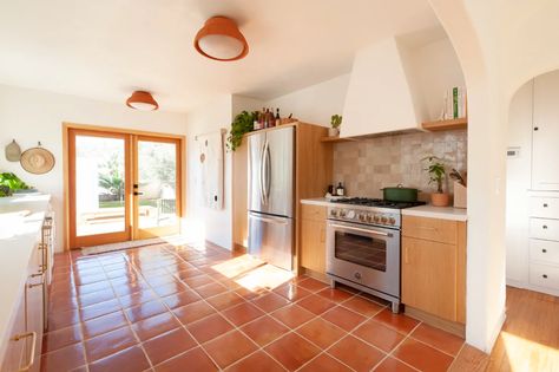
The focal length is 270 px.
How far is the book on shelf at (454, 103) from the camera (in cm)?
222.9
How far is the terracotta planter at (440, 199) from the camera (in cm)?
233.3
